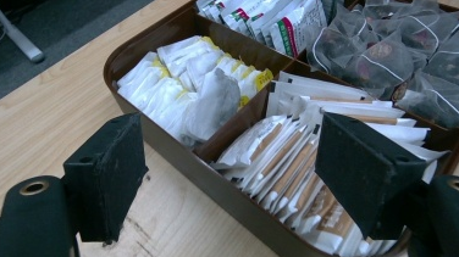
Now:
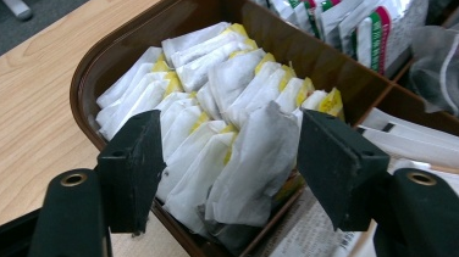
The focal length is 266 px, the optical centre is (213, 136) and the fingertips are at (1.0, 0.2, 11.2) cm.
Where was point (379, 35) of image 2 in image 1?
[285, 33]
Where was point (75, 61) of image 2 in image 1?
[97, 69]
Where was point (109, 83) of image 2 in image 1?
[124, 72]
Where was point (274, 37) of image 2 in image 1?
[231, 43]
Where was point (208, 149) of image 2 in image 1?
[186, 107]
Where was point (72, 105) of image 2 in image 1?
[106, 79]
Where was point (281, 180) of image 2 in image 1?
[229, 116]
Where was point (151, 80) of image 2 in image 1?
[151, 71]
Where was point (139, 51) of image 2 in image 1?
[142, 54]
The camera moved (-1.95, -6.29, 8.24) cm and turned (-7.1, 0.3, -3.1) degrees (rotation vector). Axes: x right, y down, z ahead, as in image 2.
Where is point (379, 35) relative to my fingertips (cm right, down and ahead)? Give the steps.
Match in image 1: (285, 33)
Lens distortion: small
Corrected for the turn = (285, 33) rotated by (7.1, -0.3, 3.1) degrees = (294, -2)
Parallax in x = 294 − 379 = -85 px
Pixels from centre = 294 − 213 = 81 px
Depth = (focal length × move right − pixels from centre × move ahead) / parallax = (266 × (-1.95) − 81 × 8.24) / (-85) = (-518.7 − 667.44) / (-85) = -1186.14 / (-85) = 14.0 cm
Right of the camera = (x − centre x) × depth / focal length = (379 − 213) × 14.0 / 266 = 8.7 cm
Down from the camera = (y − centre y) × depth / focal length = (35 − 136) × 14.0 / 266 = -5.3 cm
From the fingertips = (right, down, depth) − fingertips = (8.7, -5.3, 14.0) − (1.0, 0.2, 11.2) = (7.7, -5.5, 2.8) cm
Between the fingers? no
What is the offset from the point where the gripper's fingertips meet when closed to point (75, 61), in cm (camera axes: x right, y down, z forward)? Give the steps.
Match in image 1: (97, 69)
Lens distortion: small
Corrected for the turn = (97, 69) rotated by (7.1, -0.3, 3.1) degrees = (95, 26)
Parallax in y = 26 − 61 = -35 px
Pixels from centre = 26 − 136 = -110 px
Depth = (focal length × move down − pixels from centre × move ahead) / parallax = (266 × (-6.29) − (-110) × 8.24) / (-35) = (-1673.14 − (-906.4)) / (-35) = -766.74 / (-35) = 21.9 cm
Right of the camera ≈ -11.6 cm
Down from the camera ≈ -6.2 cm
From the fingertips = (right, down, depth) − fingertips = (-11.6, -6.2, 21.9) − (1.0, 0.2, 11.2) = (-12.6, -6.4, 10.7) cm
Between the fingers? no
